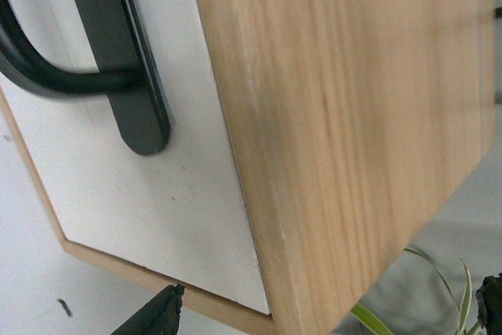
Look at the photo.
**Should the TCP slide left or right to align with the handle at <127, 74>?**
left

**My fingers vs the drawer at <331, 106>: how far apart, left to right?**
right 0.006 m

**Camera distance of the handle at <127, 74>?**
approx. 0.102 m

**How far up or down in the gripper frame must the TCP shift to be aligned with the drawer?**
up 0.042 m

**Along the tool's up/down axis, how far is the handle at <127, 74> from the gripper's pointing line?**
up 0.051 m

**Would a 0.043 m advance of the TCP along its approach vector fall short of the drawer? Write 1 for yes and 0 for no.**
0

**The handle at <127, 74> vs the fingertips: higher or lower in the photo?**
higher

